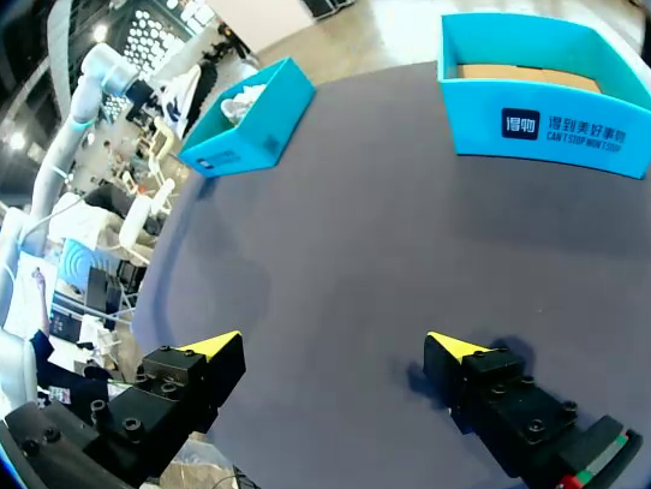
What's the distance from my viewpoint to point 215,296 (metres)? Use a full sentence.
Point 215,296 has a depth from the camera of 0.514 m.
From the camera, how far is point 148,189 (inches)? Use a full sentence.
The distance from the camera to point 148,189 is 160.2 in.
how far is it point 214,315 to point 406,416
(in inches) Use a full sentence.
Point 214,315 and point 406,416 sit about 16.7 in from each other.
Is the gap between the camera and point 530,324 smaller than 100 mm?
No.
